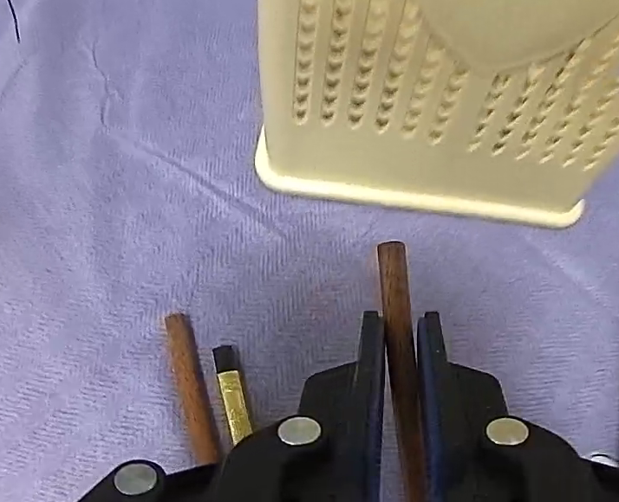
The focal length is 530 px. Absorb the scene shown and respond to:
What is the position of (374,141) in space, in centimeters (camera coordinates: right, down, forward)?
(2.1, -3.6, 17.4)

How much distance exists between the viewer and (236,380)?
0.515 feet

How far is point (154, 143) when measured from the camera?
0.205 metres

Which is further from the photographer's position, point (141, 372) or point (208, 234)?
point (208, 234)

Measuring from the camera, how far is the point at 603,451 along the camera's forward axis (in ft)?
0.496

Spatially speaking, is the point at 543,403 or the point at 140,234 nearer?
the point at 543,403

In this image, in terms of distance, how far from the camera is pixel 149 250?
7.17 inches

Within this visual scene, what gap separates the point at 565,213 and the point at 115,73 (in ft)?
0.670

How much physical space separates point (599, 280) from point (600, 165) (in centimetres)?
4.7

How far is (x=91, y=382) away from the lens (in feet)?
0.515

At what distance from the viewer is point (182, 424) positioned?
0.154 m

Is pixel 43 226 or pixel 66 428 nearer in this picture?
pixel 66 428

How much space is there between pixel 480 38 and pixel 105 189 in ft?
0.470

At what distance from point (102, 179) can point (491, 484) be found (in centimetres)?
17.4

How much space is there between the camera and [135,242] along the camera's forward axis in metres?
0.183

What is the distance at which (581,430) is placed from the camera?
0.510 feet

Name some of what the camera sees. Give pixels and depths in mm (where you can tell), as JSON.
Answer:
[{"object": "gold band", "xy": [232, 394]}, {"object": "single brown wooden chopstick", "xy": [398, 323], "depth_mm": 125}]

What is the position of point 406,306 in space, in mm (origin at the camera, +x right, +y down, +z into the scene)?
(23, 14, 128)
